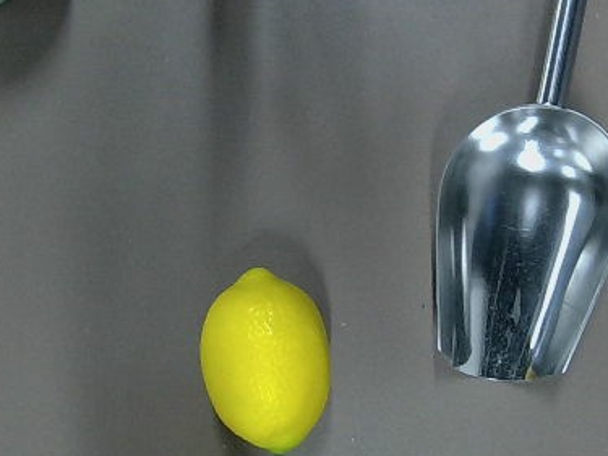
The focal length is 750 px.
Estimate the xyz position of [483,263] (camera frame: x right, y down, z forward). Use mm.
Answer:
(94, 19, 387)

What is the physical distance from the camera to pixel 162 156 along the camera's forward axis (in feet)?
1.398

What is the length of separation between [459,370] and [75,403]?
0.212 meters

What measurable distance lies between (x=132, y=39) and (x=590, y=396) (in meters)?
0.323

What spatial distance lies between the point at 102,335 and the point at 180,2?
0.189 meters

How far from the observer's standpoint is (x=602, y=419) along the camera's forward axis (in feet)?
1.313

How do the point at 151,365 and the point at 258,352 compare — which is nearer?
the point at 258,352

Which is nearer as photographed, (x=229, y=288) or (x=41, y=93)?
(x=229, y=288)

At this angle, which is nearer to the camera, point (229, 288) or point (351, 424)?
point (229, 288)

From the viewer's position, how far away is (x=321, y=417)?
1.344 feet

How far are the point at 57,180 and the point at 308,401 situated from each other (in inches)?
7.41

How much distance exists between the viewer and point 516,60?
0.419 meters

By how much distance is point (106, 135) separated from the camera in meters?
0.429

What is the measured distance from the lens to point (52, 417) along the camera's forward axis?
41.8 centimetres

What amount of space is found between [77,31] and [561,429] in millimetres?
348

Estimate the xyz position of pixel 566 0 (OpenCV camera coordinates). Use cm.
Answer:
(13.0, -11.3, 37.1)

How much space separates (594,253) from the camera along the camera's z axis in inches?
14.89

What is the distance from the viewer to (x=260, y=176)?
422 millimetres

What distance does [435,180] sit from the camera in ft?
1.367

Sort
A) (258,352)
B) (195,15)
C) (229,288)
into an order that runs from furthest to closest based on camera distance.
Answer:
(195,15), (229,288), (258,352)

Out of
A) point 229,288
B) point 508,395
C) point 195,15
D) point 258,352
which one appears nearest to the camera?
point 258,352

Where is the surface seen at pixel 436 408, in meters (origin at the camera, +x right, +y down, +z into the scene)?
(0.074, 0.100, 0.406)

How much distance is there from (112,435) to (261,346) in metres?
0.118
